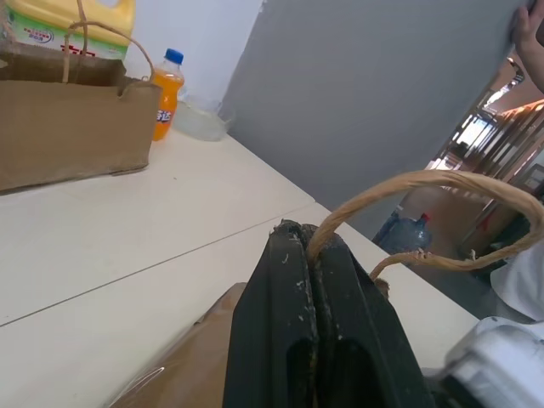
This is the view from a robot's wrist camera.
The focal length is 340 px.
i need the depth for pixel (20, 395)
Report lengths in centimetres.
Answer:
The depth is 21.3 centimetres.
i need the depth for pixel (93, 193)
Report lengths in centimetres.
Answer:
The depth is 41.3 centimetres.
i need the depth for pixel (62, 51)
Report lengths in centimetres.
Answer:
The depth is 38.2 centimetres.
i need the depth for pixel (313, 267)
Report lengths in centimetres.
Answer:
The depth is 7.3 centimetres.
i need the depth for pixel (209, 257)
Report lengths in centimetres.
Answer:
The depth is 40.7 centimetres.
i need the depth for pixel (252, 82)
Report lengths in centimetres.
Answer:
The depth is 84.2 centimetres.
